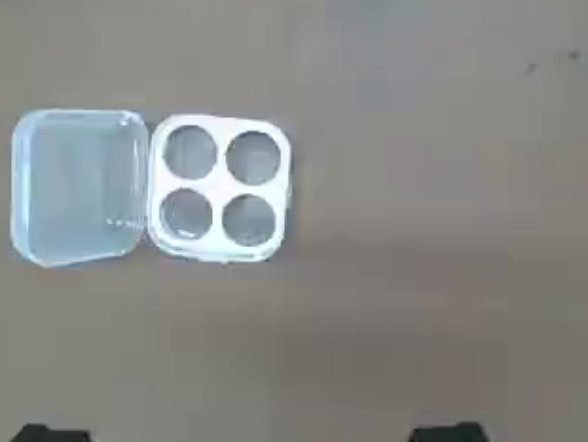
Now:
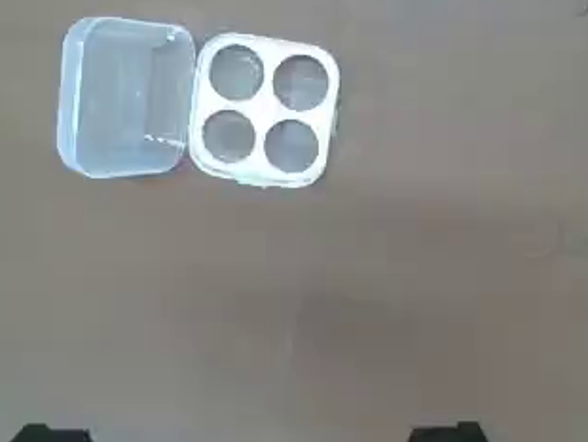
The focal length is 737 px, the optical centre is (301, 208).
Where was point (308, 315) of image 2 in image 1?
[279, 387]
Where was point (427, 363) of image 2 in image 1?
[402, 428]
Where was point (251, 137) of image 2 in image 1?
[208, 214]
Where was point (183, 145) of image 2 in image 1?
[141, 226]
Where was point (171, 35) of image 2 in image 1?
[124, 120]
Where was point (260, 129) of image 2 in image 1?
[217, 206]
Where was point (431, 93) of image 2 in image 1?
[384, 160]
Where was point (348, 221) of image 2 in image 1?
[311, 290]
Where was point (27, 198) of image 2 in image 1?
out of view
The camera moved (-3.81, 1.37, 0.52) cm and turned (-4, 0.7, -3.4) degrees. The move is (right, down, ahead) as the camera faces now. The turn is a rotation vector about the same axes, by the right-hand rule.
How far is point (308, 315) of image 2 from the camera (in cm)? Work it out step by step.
Match in image 1: (279, 387)
Lens distortion: small
Without the rotation = (279, 387) rotated by (4, -0.7, 3.4) degrees = (261, 332)
Disparity in x = 261 - 308 = -47 px
Pixels from centre = 261 - 301 = -40 px
Depth = (focal length * move right - pixels from centre * move ahead) / disparity = (737 * (-3.81) - (-40) * 0.52) / (-47) = (-2807.97 - (-20.8)) / (-47) = -2787.17 / (-47) = 59.3 cm
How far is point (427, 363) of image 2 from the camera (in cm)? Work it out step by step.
Match in image 1: (402, 428)
Lens distortion: small
Without the rotation = (402, 428) rotated by (4, -0.7, 3.4) degrees = (380, 378)
Disparity in x = 380 - 427 = -47 px
Pixels from centre = 380 - 301 = 79 px
Depth = (focal length * move right - pixels from centre * move ahead) / disparity = (737 * (-3.81) - 79 * 0.52) / (-47) = (-2807.97 - 41.08) / (-47) = -2849.05 / (-47) = 60.6 cm
